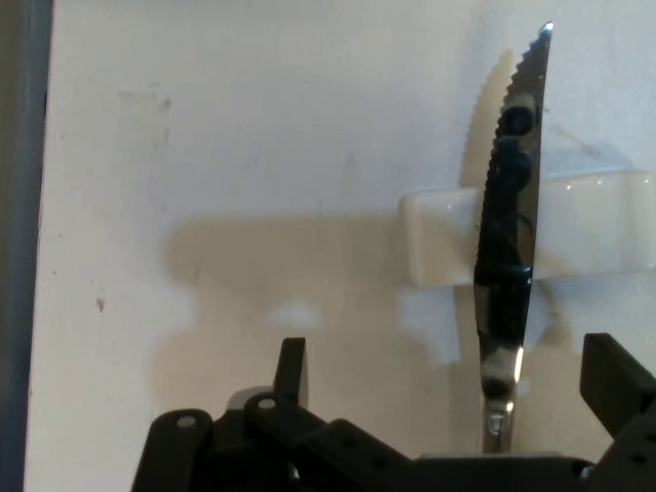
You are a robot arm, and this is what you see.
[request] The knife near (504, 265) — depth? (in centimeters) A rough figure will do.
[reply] 19 centimetres.
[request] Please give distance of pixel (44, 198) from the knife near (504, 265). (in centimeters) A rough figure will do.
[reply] 17 centimetres.
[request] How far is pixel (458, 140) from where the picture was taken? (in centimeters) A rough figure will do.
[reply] 22 centimetres.
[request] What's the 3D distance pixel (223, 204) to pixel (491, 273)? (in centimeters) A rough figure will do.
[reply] 10 centimetres.
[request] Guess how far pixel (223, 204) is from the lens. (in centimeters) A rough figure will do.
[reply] 23 centimetres.
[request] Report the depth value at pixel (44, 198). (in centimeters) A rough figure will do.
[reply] 24 centimetres.
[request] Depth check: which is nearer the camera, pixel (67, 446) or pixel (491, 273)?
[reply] Pixel (491, 273).
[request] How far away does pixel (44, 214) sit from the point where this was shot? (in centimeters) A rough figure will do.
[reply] 24 centimetres.
